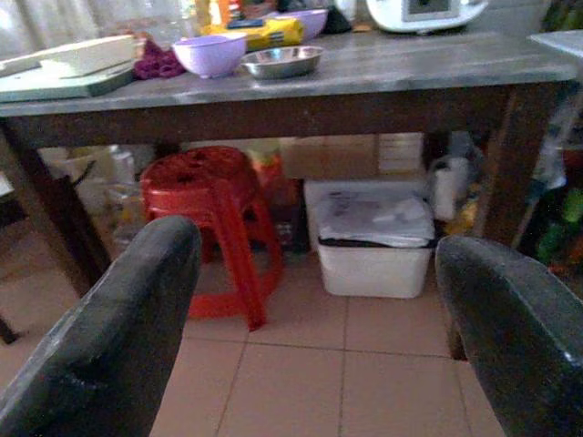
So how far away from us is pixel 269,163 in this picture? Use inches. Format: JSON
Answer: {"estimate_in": 47.9}
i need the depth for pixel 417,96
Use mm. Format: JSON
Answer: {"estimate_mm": 572}
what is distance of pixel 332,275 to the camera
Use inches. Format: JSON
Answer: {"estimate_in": 43.8}
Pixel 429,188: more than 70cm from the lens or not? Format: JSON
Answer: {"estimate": true}
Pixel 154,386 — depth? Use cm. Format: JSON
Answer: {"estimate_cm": 7.2}
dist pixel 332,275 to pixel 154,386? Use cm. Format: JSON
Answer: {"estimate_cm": 106.1}
